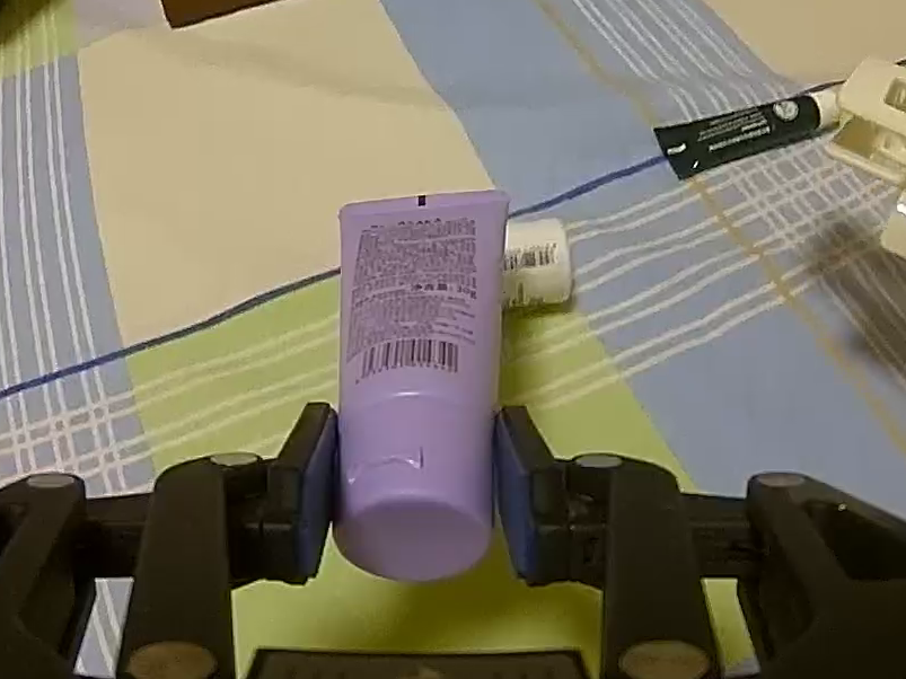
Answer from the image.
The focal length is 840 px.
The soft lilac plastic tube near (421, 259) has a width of 29 mm.
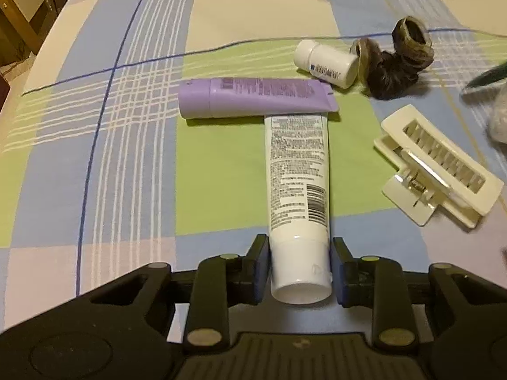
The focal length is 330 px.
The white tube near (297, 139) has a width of 29 mm.
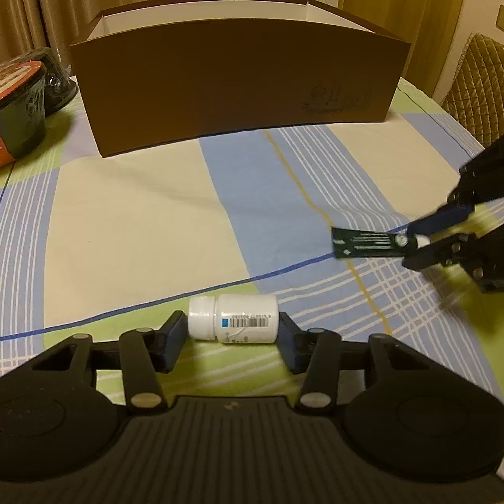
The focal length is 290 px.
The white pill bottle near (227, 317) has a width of 26 mm.
